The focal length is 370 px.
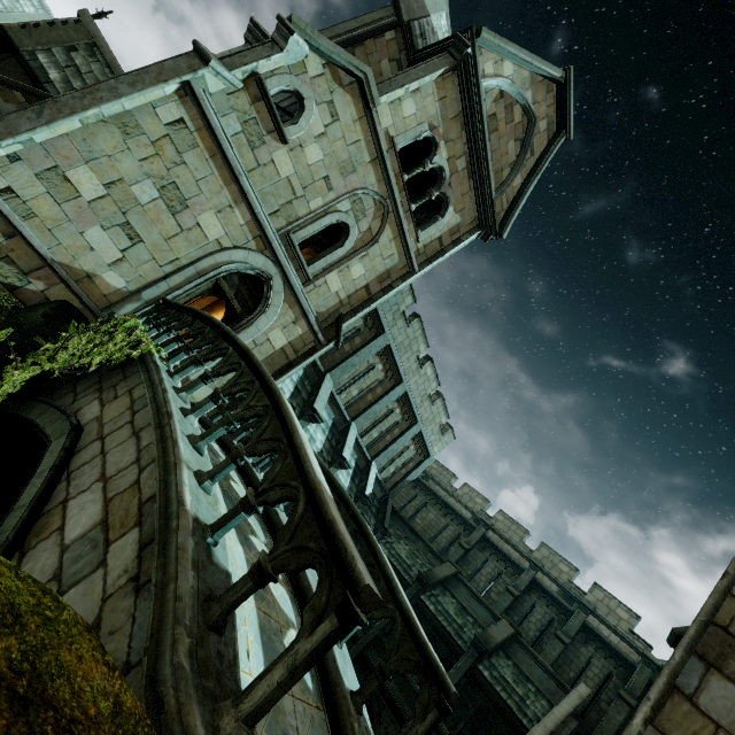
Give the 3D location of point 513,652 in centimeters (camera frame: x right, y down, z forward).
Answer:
(641, 1250, 1609)

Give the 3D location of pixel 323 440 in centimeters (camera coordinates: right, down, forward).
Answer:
(-196, 323, 1627)

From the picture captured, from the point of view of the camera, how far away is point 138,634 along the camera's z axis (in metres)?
2.54

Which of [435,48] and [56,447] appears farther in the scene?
[435,48]

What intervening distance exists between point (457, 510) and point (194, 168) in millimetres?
23872

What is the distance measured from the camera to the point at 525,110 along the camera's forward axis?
45.4 ft

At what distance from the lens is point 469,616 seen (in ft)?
57.1

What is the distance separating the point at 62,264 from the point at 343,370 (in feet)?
34.3

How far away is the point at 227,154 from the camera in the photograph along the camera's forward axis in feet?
29.0

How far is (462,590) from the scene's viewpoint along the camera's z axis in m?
18.5

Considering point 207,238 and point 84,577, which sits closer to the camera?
point 84,577

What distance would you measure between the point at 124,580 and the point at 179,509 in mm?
633

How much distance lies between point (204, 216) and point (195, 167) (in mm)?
1082

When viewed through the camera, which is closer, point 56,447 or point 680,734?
point 680,734

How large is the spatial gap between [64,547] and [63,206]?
7.42m

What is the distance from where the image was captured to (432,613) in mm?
17094

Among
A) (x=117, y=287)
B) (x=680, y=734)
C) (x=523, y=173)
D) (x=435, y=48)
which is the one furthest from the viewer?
(x=523, y=173)

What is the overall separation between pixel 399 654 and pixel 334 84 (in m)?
12.6

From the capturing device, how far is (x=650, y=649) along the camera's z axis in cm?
1692

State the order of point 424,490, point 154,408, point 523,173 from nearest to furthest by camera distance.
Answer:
1. point 154,408
2. point 523,173
3. point 424,490

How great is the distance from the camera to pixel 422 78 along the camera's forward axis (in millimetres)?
11109

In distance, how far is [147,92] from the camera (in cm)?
760

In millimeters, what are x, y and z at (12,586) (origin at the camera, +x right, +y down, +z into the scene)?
(-1008, 620, 1042)
